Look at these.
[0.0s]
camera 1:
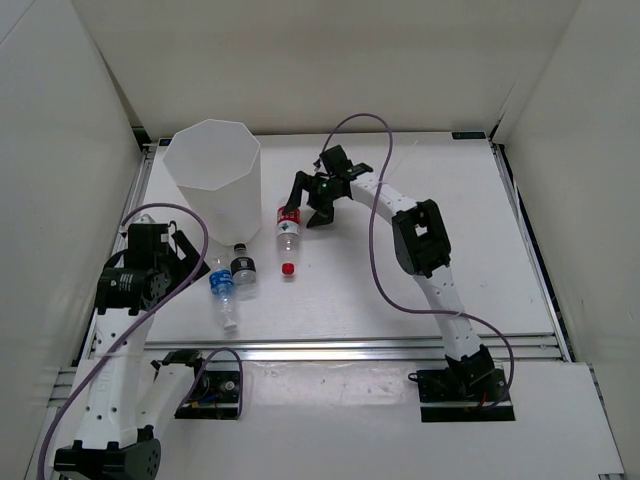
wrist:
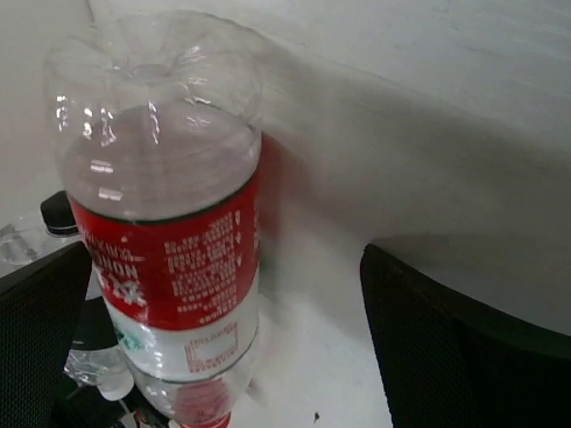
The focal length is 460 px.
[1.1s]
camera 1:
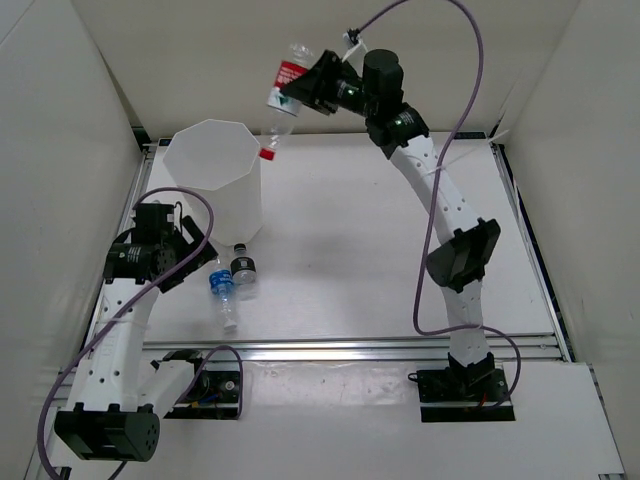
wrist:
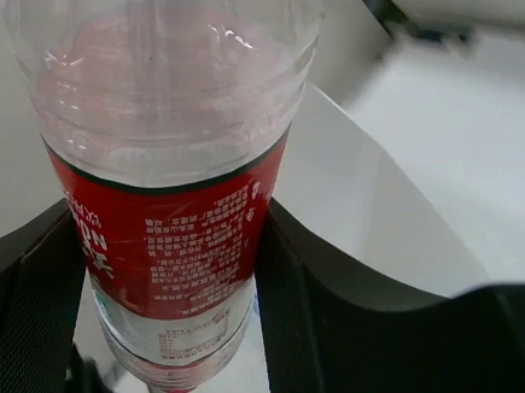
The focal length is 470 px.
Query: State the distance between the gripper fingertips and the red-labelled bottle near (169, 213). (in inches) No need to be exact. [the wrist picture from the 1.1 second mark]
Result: Approx. 2 inches
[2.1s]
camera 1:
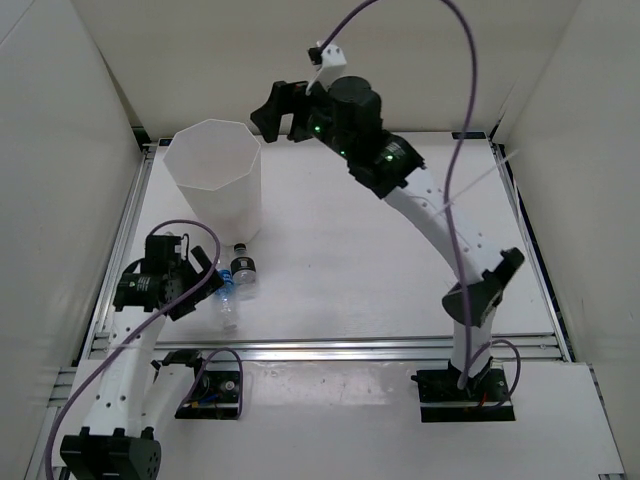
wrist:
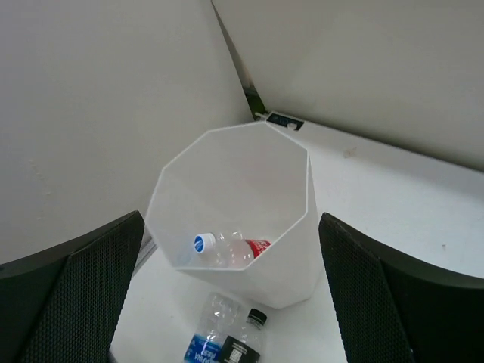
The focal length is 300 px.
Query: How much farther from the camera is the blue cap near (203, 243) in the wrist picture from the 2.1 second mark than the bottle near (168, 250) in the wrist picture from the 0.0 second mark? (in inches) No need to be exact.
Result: 12 inches
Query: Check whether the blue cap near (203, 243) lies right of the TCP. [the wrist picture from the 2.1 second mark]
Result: No
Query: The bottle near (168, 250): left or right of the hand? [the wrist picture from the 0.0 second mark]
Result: Left
